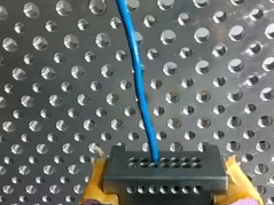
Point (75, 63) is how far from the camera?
22.5 centimeters
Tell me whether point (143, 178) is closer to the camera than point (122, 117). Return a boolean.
true
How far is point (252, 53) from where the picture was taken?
20.5 centimeters
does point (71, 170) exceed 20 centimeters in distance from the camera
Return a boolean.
true
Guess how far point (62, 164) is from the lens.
26.7 centimeters
